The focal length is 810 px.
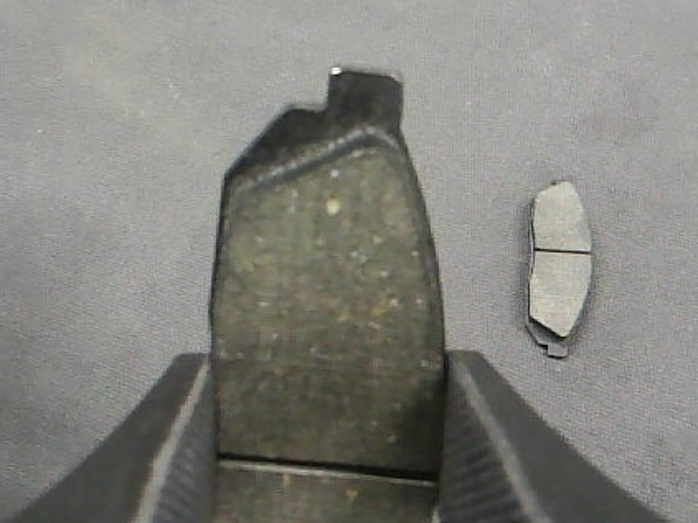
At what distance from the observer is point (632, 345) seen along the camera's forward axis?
1.553ft

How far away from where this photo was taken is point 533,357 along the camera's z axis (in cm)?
47.6

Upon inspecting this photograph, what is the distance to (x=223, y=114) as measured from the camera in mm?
570

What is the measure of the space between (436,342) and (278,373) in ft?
0.08

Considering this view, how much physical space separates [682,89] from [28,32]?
48.0 cm

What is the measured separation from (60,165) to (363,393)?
49.9cm

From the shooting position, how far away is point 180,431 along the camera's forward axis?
98mm

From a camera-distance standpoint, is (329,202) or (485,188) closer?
(329,202)

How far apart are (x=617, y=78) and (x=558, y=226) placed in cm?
12.9

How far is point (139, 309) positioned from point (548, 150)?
281 mm

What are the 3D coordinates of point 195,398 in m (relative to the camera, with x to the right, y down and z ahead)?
(-0.020, 0.018, 0.108)

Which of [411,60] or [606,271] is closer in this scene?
[606,271]

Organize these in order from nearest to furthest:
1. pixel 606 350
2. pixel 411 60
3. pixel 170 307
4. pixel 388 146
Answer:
pixel 388 146 → pixel 606 350 → pixel 170 307 → pixel 411 60

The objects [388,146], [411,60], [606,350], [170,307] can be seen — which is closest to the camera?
[388,146]

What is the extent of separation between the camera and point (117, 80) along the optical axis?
1.944 feet

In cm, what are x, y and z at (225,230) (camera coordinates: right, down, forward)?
(-1.7, -0.4, 11.5)

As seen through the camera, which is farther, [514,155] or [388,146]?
[514,155]

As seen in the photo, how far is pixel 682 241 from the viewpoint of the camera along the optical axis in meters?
0.50

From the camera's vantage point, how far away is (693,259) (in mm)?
491

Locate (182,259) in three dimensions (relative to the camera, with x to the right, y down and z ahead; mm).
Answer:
(-107, -1, 525)

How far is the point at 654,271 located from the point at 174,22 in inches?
15.14

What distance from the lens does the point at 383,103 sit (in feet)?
0.38

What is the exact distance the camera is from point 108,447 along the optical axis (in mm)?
94
